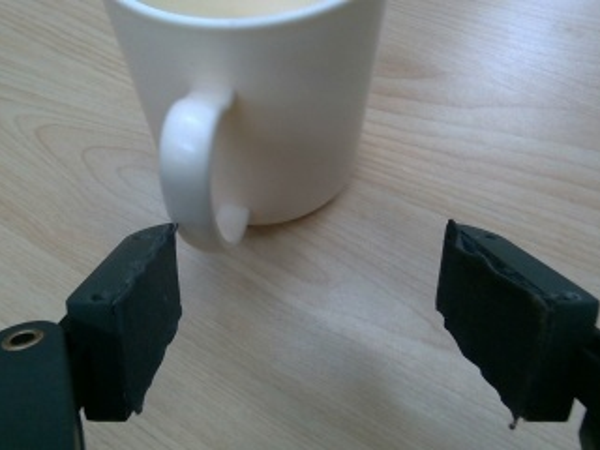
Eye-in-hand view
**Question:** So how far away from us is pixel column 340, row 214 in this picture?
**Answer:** 0.170 m

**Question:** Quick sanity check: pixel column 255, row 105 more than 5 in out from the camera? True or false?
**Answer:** false

